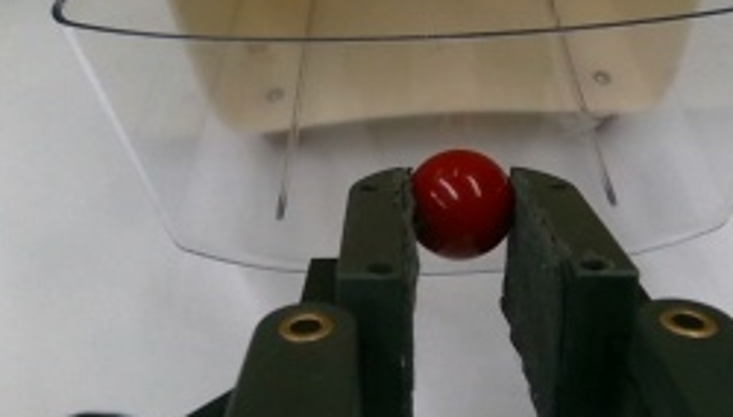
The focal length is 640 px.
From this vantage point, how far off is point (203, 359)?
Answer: 157 mm
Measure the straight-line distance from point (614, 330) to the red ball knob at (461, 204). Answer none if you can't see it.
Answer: 31 mm
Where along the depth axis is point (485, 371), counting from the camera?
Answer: 148 mm
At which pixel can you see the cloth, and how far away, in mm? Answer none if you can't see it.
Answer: none
